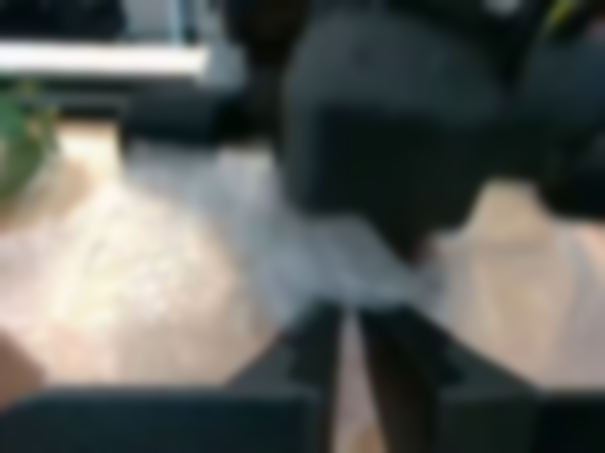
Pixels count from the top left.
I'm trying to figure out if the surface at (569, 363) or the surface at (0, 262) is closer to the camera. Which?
the surface at (569, 363)

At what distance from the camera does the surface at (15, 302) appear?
~10.8 in

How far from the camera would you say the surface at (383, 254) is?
~4.1 in

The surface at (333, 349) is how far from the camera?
~2.8 in

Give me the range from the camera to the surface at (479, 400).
~1.8 in

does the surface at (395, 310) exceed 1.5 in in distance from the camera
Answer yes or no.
yes

